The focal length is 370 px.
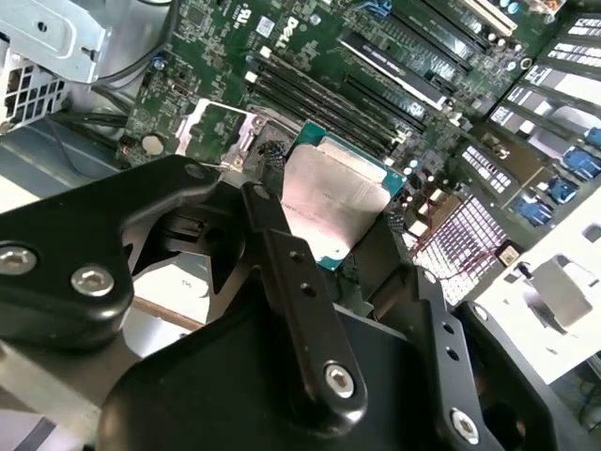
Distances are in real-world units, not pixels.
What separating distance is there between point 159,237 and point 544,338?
23.25 inches

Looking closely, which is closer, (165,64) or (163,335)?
(165,64)

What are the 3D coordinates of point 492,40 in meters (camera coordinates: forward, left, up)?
(0.308, -0.162, 0.153)

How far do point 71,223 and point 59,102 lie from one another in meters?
0.35

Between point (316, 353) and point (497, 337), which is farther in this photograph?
point (497, 337)

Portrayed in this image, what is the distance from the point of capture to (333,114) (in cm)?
34.3

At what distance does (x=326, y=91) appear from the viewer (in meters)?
0.31

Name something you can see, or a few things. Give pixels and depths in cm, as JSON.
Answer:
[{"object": "cpu", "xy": [333, 203], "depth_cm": 14.5}]

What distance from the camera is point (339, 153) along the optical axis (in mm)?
138

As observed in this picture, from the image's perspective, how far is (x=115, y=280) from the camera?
6.5cm

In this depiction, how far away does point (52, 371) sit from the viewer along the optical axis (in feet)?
0.19

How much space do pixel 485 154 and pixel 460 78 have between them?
0.07m

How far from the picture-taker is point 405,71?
262mm

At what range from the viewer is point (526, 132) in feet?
0.95

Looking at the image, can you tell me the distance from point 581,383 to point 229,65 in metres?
2.38

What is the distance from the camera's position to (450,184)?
1.213ft

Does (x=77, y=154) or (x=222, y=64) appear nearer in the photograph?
(x=222, y=64)

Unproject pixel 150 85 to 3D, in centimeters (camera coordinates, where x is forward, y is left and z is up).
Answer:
(33.5, 13.4, 12.6)
